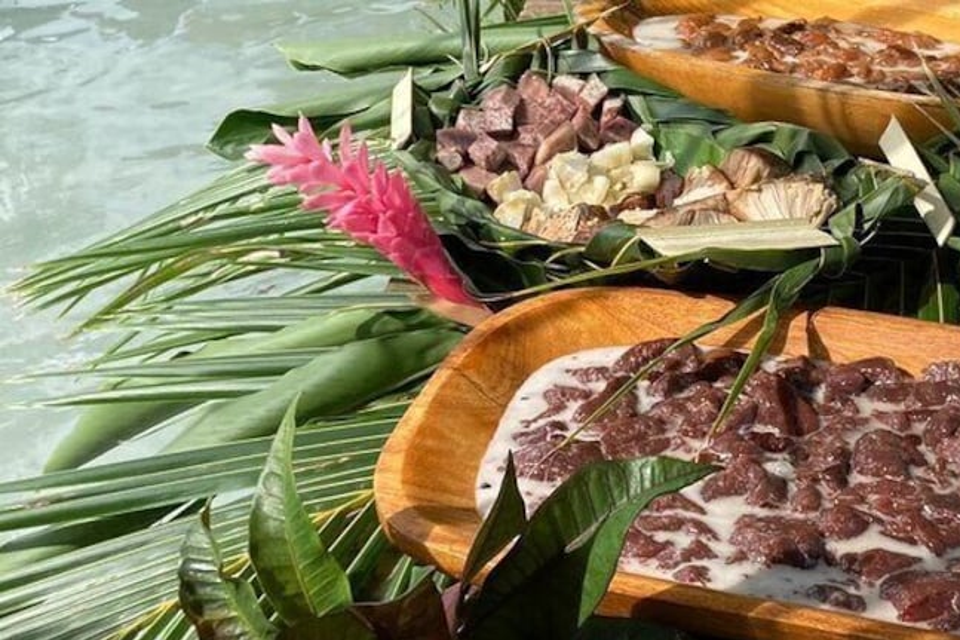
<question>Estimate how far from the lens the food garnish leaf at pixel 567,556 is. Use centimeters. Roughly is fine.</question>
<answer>~92 cm.</answer>
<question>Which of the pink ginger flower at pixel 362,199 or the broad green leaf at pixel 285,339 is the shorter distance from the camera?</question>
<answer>The pink ginger flower.</answer>
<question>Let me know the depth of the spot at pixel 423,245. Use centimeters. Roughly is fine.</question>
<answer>~114 cm.</answer>
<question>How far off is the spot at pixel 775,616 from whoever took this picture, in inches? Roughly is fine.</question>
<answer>~37 in.</answer>
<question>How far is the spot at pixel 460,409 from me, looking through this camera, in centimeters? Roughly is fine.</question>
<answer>~110 cm.</answer>
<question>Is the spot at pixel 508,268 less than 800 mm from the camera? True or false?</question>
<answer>False.</answer>
